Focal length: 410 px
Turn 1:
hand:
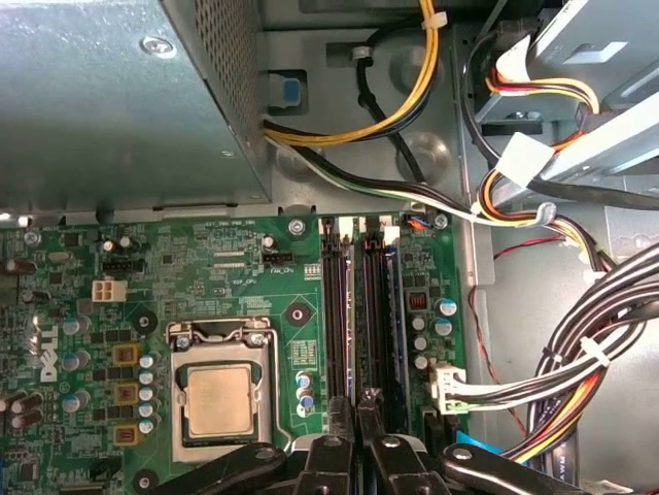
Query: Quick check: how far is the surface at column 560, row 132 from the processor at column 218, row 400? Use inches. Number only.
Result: 8.9
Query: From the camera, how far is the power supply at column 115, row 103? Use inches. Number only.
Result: 4.0
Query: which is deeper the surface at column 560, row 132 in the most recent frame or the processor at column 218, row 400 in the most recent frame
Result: surface at column 560, row 132 in the most recent frame
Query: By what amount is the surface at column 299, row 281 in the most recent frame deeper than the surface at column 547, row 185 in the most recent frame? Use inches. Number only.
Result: 2.3
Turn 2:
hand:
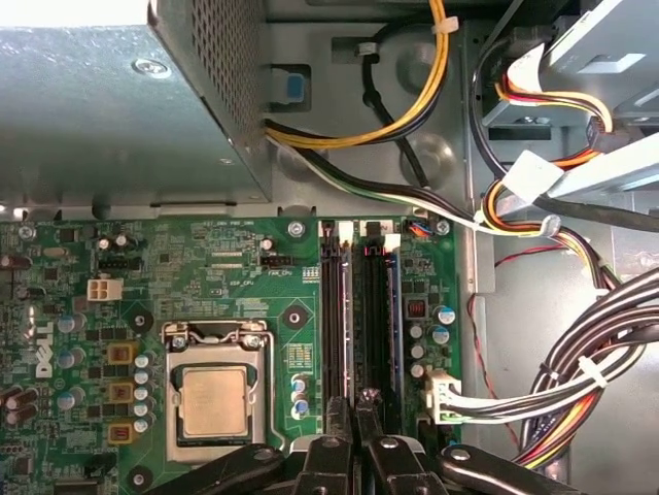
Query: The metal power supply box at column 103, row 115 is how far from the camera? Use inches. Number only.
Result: 3.8
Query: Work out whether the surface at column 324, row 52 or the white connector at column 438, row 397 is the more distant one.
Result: surface at column 324, row 52
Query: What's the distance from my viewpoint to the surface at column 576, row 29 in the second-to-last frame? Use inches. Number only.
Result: 5.6
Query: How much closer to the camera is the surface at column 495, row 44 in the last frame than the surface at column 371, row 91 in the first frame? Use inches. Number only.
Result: 2.9
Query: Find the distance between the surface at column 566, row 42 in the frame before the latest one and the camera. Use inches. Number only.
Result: 5.9
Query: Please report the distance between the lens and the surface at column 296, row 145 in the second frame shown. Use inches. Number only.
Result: 7.3
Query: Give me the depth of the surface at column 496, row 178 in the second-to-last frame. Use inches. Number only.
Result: 7.0
